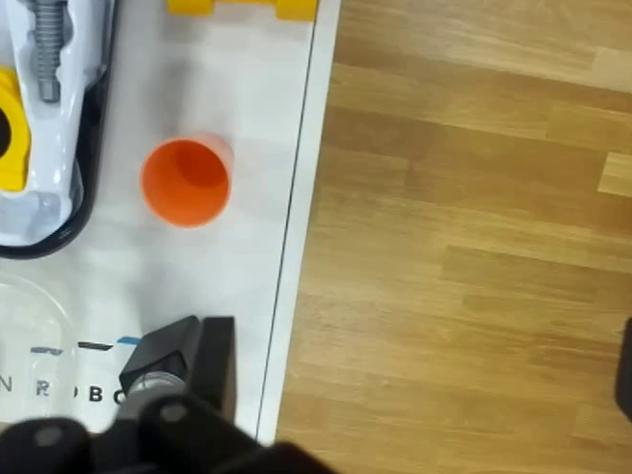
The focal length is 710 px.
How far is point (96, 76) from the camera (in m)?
0.314
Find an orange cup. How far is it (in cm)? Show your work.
Pixel: (185, 173)
Opposite edges: (141, 181), (229, 181)
Apparent size = 229 − 141 = 88 px
Actual size ≈ 4.3 cm
Depth = focal length × actual size / apparent size = 710 × 4.3 / 88 = 34.7 cm
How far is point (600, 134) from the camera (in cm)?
46.6
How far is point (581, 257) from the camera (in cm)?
49.3
